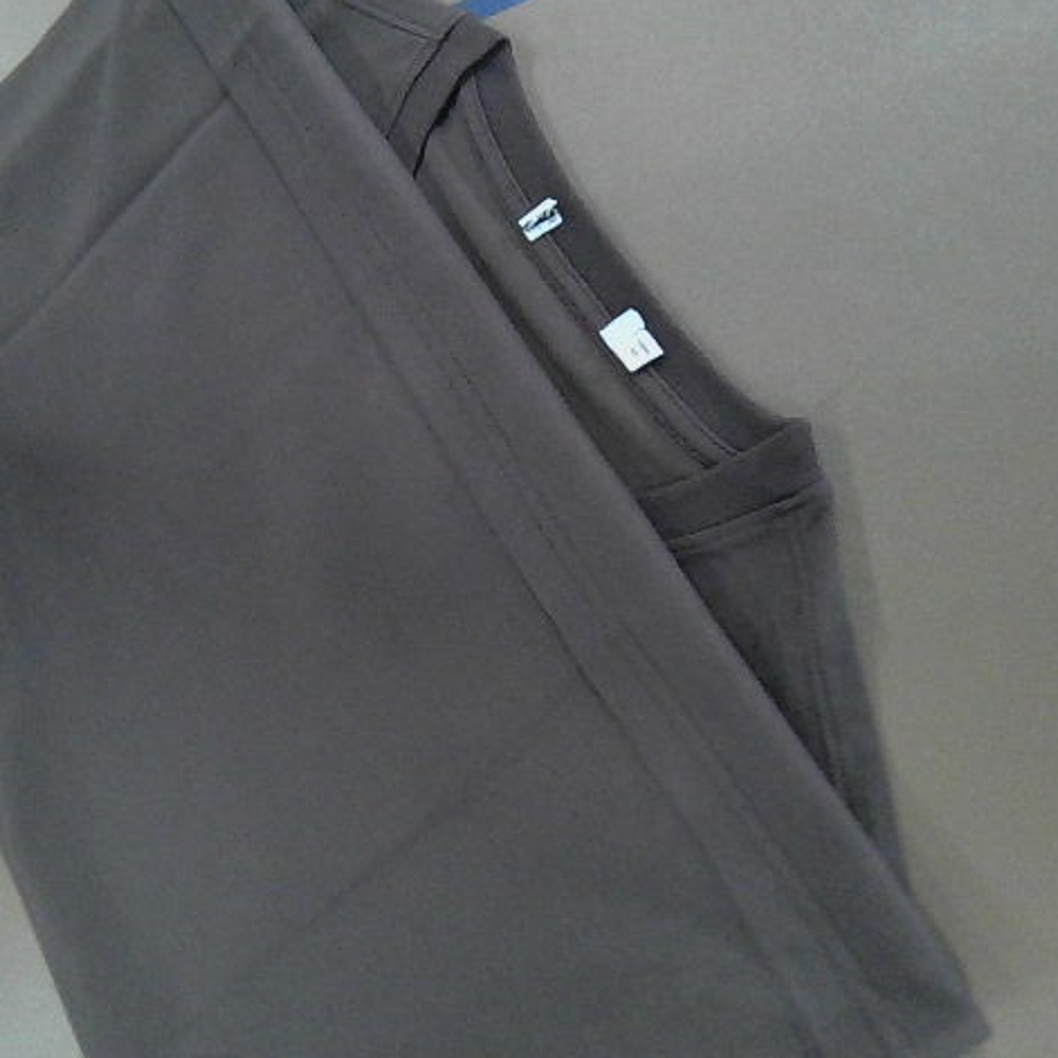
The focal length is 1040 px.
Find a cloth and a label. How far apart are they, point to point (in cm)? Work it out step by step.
Cloth: pixel (374, 648), depth ≈ 35.9 cm
Label: pixel (630, 338), depth ≈ 32.8 cm
Difference across the image ≈ 13.2 cm
Depth difference = 35.9 − 32.8 = 3.1 cm
Total distance = √(difference across the image² + depth difference²) = √(13.2² + 3.1²) = 13.6 cm
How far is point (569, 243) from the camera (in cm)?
33.7
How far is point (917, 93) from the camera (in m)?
0.298
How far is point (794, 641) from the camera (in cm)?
30.3
